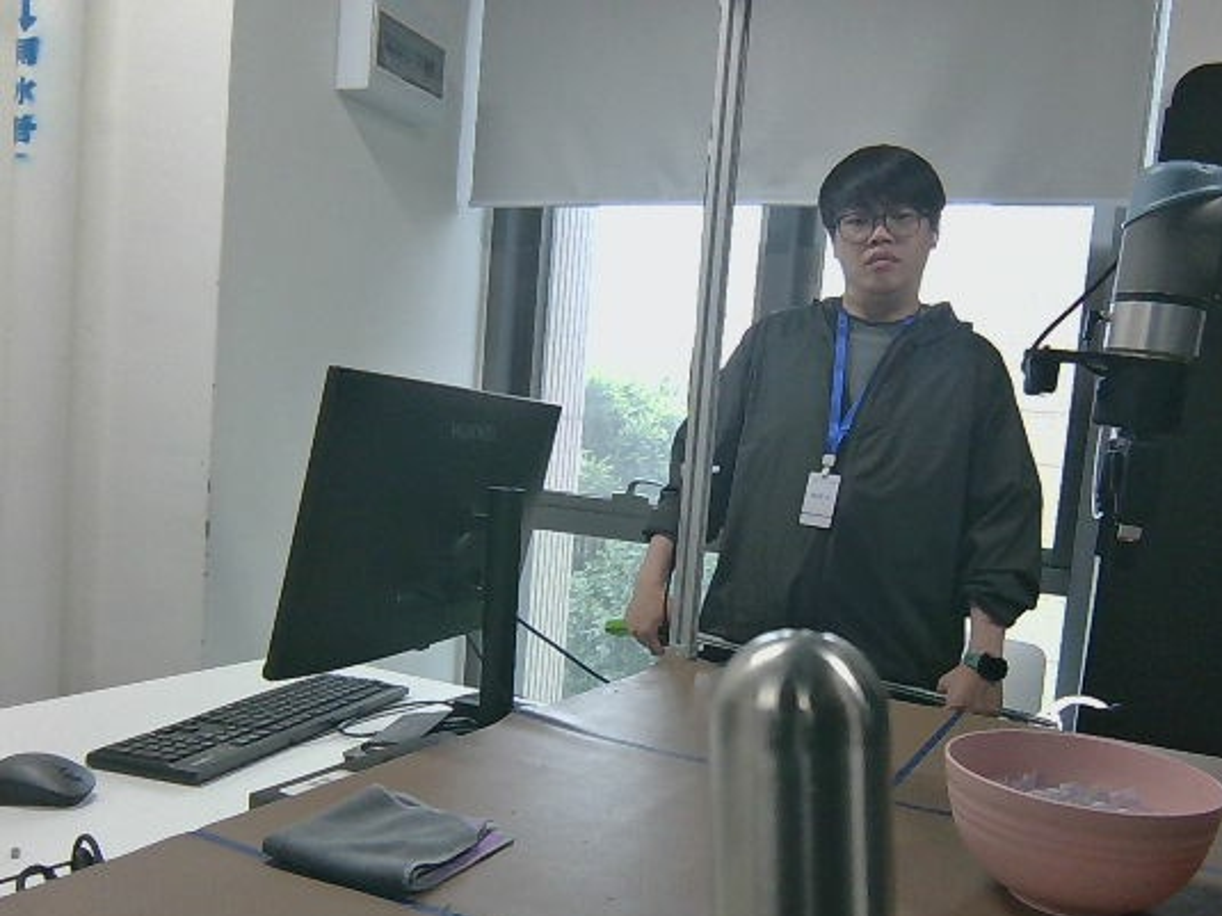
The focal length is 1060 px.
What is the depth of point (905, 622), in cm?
162.3
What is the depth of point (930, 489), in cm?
162.4
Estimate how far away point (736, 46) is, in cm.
135.9
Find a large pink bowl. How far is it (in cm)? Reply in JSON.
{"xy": [1067, 857], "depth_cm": 69.1}
